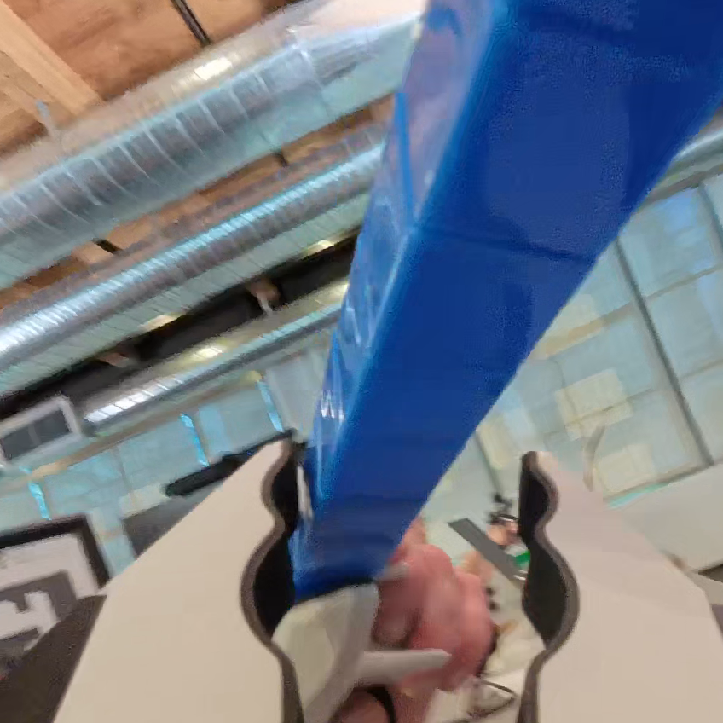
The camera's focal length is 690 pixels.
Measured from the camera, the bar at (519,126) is 6.7cm away.
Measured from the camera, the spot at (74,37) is 331.8cm away.
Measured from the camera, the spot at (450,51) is 7.3cm away.
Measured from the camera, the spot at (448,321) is 8.6cm away.
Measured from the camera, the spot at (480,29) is 6.5cm away.
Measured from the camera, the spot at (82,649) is 8.0cm away.
